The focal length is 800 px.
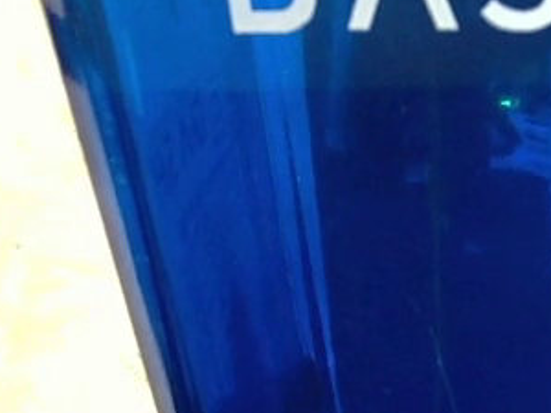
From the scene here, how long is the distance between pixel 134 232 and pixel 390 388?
0.030 meters

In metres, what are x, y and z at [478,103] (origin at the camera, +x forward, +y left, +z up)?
(0.073, -0.019, 0.010)

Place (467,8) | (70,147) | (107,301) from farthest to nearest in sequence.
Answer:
(70,147) > (107,301) > (467,8)

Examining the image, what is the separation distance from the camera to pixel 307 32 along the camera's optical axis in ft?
0.244

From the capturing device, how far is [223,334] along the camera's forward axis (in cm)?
8.6

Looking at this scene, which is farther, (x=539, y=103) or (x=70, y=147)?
(x=70, y=147)

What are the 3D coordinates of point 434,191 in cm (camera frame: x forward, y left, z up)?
(7.8, -1.6, 0.2)

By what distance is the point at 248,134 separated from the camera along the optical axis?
0.260ft

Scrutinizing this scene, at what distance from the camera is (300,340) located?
0.085 metres

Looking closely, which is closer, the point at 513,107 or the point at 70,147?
the point at 513,107

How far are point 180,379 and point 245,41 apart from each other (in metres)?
0.036

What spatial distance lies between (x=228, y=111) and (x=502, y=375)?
0.039 meters

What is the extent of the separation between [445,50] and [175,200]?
0.030 metres

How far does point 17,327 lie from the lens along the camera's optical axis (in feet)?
1.361

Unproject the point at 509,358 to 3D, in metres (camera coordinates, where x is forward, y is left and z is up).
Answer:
(0.081, -0.024, -0.016)

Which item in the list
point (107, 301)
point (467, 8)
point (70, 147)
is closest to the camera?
point (467, 8)

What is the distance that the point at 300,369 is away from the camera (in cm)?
8.6

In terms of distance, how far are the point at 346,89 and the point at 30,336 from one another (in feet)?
1.201

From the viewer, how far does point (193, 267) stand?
85 mm

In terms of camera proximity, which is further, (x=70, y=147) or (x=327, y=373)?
(x=70, y=147)

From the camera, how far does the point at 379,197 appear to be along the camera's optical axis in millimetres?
79

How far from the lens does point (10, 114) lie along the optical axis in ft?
1.526
